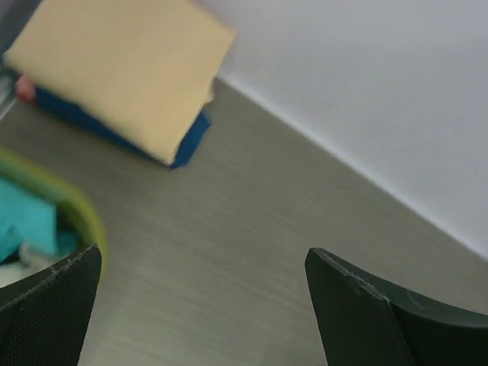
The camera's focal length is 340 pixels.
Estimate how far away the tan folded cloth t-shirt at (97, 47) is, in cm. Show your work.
Physical size: about 24.1 cm
Edge pixels: (29, 18), (211, 97)
Size in pixels = sqrt((211 - 29)^2 + (97 - 18)^2) = 198 px
Depth = focal length * physical size / size in pixels = 340 * 24.1 / 198 = 41.4 cm
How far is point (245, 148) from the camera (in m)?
0.618
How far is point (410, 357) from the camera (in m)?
0.075
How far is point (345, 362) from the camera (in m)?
0.110
